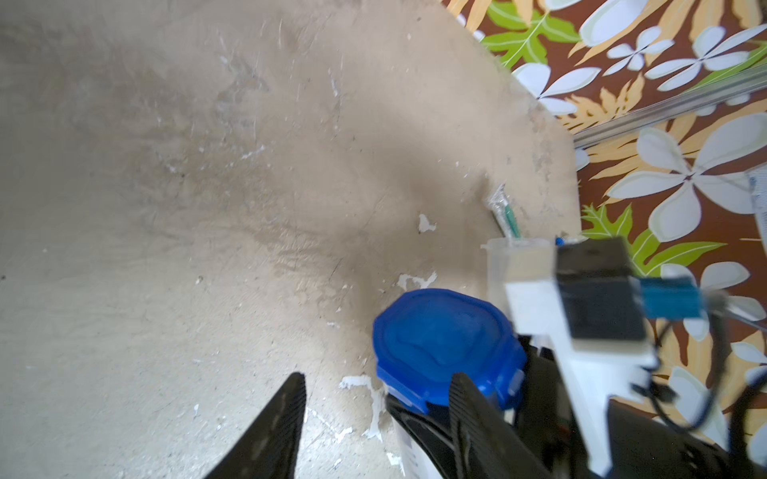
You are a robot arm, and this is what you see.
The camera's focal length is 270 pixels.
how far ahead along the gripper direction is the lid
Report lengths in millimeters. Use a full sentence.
Counting only the direction the gripper points, the lid is ahead of the jaw tips by 61 mm.
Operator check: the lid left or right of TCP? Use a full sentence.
The lateral correction needed for the lid is to the right.
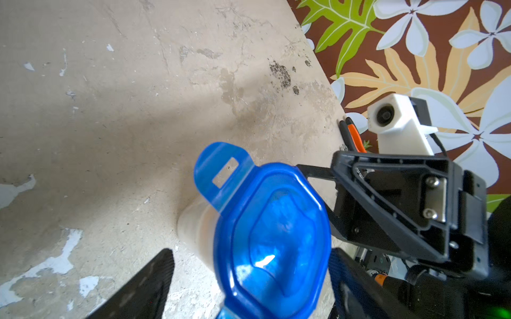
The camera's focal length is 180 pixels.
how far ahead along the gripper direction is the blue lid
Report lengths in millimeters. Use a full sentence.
Counting only the direction the gripper points, the blue lid is ahead of the jaw tips by 8 mm.
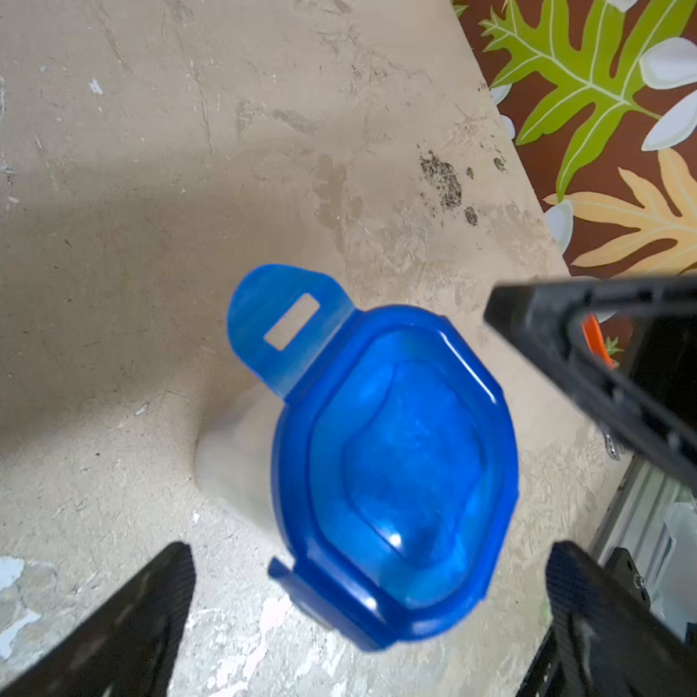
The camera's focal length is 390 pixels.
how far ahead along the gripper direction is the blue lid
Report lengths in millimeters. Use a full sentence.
Counting only the direction the gripper points, the blue lid is ahead of the jaw tips by 20 mm.
